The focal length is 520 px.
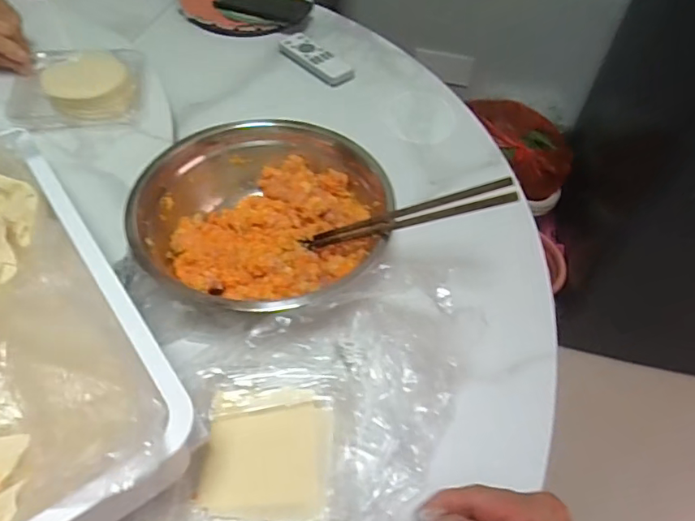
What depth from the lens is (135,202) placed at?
479 millimetres

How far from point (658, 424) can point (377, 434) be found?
1.429m

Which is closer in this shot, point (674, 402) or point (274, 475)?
point (274, 475)

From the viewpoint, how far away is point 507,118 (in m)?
1.353

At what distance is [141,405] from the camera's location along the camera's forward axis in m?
0.354

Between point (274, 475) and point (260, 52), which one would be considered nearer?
point (274, 475)

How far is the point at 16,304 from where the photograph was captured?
41.6 centimetres

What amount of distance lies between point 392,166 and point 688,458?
4.777 feet

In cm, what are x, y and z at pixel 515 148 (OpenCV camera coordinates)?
(43.0, -28.8, 131.7)

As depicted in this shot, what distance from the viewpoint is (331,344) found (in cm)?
46.7

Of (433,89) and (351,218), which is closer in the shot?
(351,218)

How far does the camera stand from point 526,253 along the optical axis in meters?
0.499

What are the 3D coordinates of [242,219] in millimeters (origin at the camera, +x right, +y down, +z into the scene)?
(-105, -41, 536)

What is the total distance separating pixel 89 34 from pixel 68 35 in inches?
1.02

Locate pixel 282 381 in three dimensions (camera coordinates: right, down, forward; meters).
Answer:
(-0.053, 0.098, 0.434)

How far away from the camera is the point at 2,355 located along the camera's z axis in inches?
14.68

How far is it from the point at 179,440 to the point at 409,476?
17.4 cm

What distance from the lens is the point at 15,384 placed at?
36.8 centimetres

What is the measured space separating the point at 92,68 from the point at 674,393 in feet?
4.964

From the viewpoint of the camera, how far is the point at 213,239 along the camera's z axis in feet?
1.679

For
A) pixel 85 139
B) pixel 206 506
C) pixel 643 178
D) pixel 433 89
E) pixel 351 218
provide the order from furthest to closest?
pixel 643 178 > pixel 433 89 > pixel 85 139 > pixel 351 218 > pixel 206 506

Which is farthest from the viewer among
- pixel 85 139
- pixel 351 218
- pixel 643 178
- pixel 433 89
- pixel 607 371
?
pixel 607 371

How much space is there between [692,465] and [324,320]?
1.541 meters
